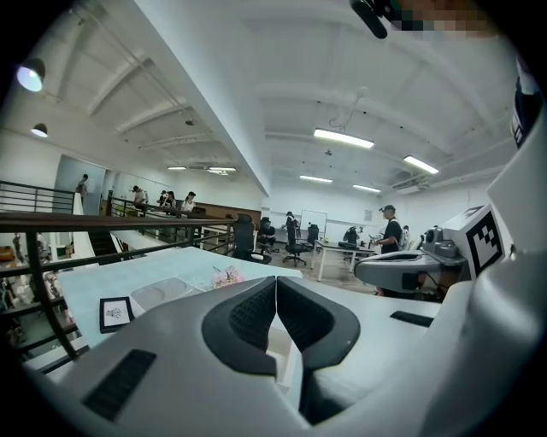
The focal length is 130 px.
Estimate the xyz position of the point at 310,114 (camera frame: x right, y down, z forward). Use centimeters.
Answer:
(83.8, -233.8, 245.6)

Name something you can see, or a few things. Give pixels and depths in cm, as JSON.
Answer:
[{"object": "lid", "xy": [162, 292], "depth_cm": 31.2}]

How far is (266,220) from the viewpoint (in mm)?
5002

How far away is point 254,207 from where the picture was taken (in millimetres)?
5526

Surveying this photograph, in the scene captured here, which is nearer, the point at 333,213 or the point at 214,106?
the point at 214,106

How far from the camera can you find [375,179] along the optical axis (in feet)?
15.607

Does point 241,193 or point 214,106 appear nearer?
point 214,106

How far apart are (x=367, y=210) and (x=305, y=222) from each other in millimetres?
3222

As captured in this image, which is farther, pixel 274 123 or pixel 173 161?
pixel 173 161

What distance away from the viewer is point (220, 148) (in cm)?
404.3

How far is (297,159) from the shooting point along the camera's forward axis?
174.20 inches

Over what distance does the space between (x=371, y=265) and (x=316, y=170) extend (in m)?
5.508

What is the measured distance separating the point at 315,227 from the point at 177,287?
5.365 m

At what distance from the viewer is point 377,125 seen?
2223 millimetres

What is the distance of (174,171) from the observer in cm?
524.0

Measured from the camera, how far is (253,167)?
111.83 inches

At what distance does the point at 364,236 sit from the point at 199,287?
21.912 feet

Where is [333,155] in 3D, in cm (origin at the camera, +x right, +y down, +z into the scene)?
(196.6, -200.8, 381.7)
